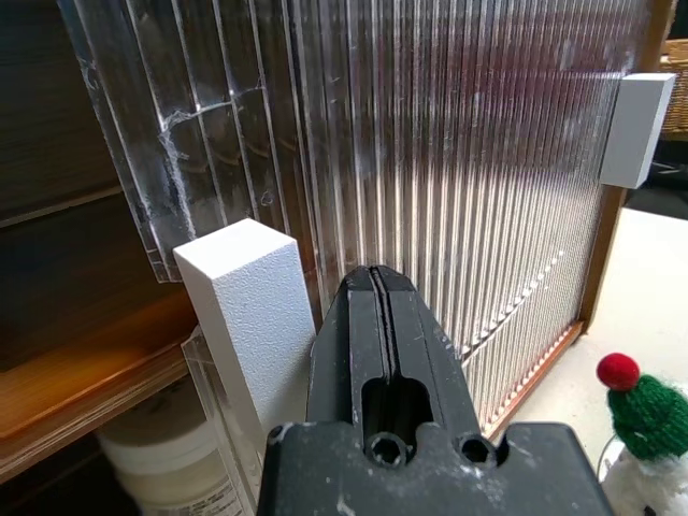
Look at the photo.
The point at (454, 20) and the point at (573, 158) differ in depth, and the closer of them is the point at (454, 20).
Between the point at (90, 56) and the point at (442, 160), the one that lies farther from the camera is the point at (442, 160).
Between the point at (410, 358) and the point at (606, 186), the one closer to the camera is the point at (410, 358).
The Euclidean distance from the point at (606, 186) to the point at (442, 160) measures 15 cm.
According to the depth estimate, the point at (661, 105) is 21 cm from the camera.
